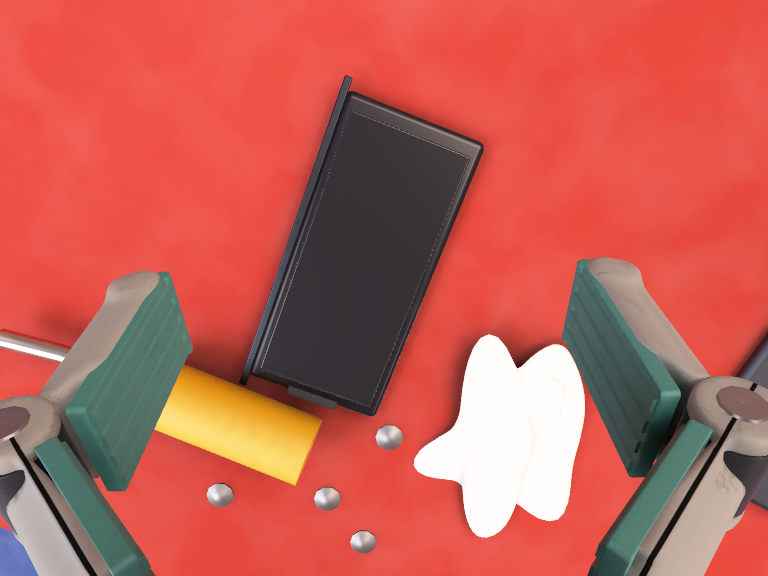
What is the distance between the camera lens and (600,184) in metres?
0.282

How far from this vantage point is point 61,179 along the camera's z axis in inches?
11.05

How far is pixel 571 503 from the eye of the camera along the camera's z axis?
323 mm

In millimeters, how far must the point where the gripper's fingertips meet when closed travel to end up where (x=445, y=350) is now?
172

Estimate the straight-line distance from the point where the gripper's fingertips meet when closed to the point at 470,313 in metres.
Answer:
0.169

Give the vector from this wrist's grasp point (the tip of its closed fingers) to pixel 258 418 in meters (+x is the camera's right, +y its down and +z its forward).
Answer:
(-0.061, 0.062, 0.136)

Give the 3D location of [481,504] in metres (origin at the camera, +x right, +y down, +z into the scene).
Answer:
(0.056, 0.125, 0.313)

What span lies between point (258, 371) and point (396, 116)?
153 mm

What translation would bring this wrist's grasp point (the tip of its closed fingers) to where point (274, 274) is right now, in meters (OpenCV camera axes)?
(-0.057, -0.011, 0.156)

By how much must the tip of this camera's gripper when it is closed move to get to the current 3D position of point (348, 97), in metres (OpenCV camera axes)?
(-0.015, -0.097, 0.129)

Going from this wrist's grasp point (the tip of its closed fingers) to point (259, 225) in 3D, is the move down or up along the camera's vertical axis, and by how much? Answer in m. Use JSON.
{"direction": "up", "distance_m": 0.037}

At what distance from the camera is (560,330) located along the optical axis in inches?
11.79

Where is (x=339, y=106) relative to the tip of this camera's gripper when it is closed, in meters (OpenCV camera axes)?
(-0.019, -0.092, 0.128)

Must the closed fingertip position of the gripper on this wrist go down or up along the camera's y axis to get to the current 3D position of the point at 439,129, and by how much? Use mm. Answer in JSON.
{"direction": "up", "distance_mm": 82}

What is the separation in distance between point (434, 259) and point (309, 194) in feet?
0.237

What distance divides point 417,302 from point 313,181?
0.083 meters

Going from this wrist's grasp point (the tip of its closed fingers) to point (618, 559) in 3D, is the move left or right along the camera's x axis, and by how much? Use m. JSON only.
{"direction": "right", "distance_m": 0.033}

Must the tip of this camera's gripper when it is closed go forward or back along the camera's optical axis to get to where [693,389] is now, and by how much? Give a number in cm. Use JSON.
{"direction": "back", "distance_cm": 4.3}

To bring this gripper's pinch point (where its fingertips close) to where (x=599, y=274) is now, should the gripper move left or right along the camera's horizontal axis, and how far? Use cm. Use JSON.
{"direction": "right", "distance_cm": 5.0}

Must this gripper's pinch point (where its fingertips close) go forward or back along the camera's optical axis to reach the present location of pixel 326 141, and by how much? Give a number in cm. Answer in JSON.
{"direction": "forward", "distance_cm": 13.2}
